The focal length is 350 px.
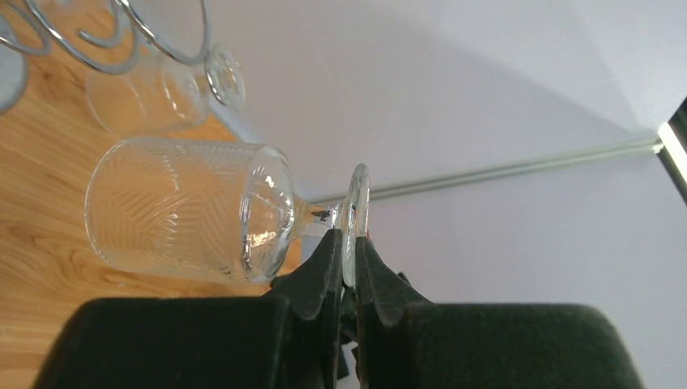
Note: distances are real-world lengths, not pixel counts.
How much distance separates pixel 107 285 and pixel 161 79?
0.33 metres

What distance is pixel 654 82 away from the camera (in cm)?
70.4

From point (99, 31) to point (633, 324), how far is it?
1.09 m

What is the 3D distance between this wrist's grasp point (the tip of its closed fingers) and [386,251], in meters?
0.83

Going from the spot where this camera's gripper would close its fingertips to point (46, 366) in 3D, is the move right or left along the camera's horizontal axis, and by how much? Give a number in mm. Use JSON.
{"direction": "left", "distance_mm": 26}

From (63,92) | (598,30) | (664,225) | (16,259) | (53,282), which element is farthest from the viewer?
(664,225)

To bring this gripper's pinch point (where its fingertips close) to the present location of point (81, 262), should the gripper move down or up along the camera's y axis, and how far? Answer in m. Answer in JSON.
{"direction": "down", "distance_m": 0.052}

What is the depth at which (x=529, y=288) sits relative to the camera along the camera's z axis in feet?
2.69

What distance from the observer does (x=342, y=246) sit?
5.03 inches

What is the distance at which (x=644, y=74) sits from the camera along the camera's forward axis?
0.68 m

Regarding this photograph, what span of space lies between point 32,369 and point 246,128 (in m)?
0.54

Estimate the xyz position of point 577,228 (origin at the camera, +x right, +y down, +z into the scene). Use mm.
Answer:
(557, 73, 848)

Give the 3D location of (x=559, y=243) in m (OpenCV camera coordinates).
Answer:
(0.510, 0.111, 0.845)

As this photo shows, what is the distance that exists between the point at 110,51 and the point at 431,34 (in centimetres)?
48.0

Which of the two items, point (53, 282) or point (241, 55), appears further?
point (241, 55)

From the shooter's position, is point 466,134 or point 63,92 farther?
point 466,134

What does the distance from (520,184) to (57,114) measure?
96.0 cm

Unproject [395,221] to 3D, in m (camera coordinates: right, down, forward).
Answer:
(0.130, 0.067, 0.993)

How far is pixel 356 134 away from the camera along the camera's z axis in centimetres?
80.9

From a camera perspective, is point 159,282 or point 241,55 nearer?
point 159,282

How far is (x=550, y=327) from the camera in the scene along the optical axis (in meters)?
0.03

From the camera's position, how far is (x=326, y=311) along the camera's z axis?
0.234ft

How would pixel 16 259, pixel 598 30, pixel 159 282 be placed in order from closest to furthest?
1. pixel 16 259
2. pixel 159 282
3. pixel 598 30

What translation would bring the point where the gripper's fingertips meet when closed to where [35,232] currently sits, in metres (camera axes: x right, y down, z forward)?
(-0.313, 0.016, 0.195)

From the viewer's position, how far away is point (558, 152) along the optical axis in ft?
3.00

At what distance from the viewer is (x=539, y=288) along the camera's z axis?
0.81m

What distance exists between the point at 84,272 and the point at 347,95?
51.2cm
